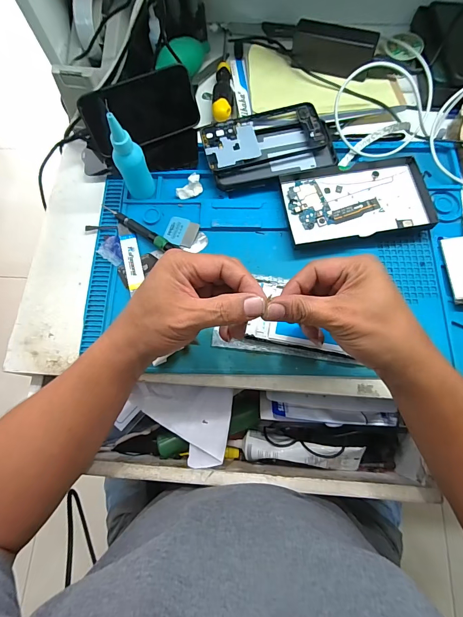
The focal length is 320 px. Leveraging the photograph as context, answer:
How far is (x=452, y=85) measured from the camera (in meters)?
0.447

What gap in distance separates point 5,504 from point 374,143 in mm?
574

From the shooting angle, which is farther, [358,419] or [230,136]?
[230,136]

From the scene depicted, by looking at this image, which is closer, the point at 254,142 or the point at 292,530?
the point at 292,530

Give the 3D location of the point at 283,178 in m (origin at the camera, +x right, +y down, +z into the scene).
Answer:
(0.069, -0.174, 0.431)

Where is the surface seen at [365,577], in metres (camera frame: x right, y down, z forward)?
(0.109, 0.219, 0.263)

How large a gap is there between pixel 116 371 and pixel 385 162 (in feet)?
1.391

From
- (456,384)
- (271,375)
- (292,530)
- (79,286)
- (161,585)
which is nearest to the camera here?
(161,585)

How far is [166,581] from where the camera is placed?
0.234 metres

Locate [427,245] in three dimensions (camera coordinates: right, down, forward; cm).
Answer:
(24.9, -8.1, 41.1)

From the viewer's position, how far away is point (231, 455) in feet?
1.409

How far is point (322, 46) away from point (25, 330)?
556mm

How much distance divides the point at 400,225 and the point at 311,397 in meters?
0.244

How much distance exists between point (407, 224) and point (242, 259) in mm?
211

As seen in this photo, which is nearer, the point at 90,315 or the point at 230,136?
the point at 90,315

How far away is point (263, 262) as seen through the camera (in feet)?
1.354

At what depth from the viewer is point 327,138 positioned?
16.98 inches

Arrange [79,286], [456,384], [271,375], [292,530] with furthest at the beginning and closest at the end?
1. [79,286]
2. [271,375]
3. [292,530]
4. [456,384]

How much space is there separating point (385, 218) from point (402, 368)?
231 mm

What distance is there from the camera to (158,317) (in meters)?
0.263

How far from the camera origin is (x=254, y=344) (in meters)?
0.375

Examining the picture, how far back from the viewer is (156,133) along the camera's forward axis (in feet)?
1.518

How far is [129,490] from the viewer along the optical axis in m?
0.497
